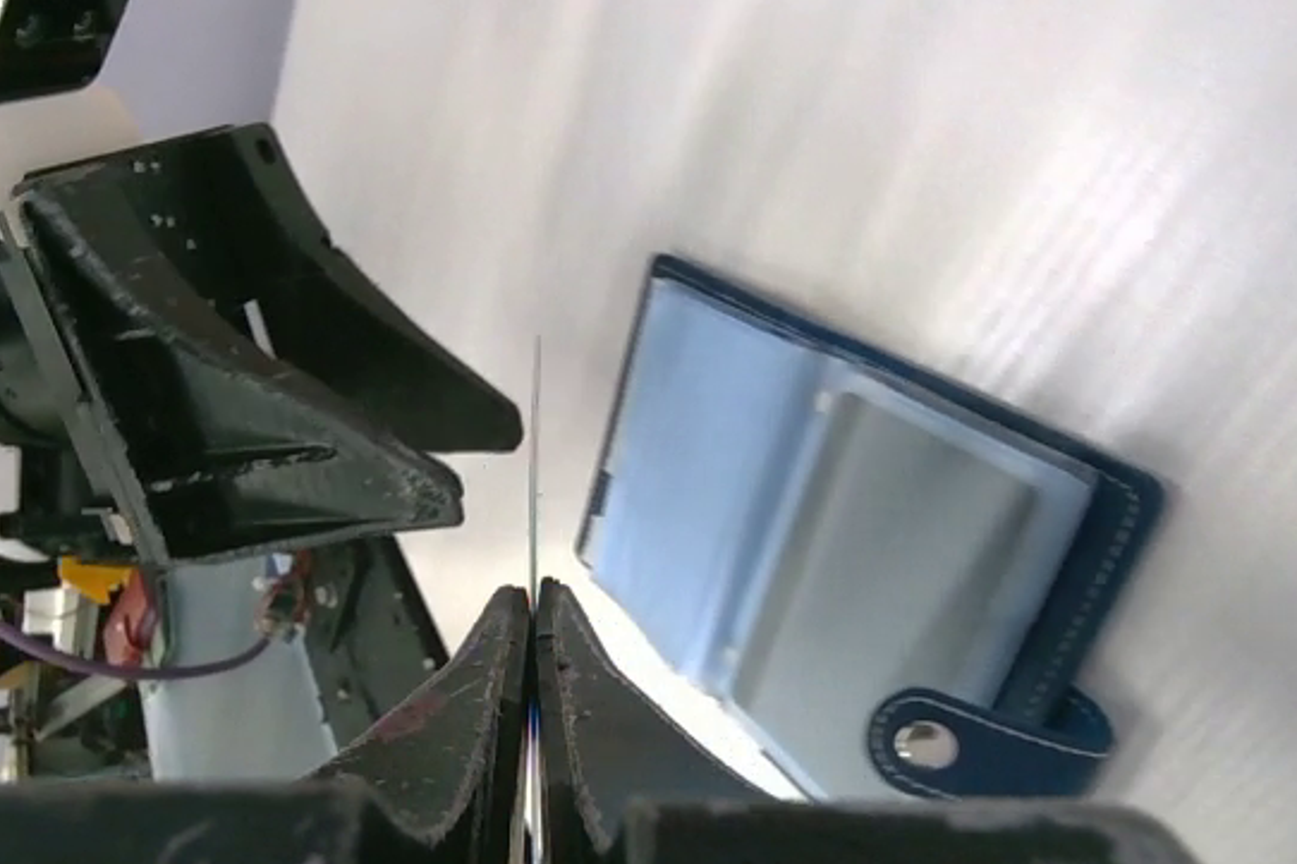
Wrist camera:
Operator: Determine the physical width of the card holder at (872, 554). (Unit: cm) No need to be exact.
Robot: 10 cm.
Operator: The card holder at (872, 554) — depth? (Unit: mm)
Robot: 207 mm.
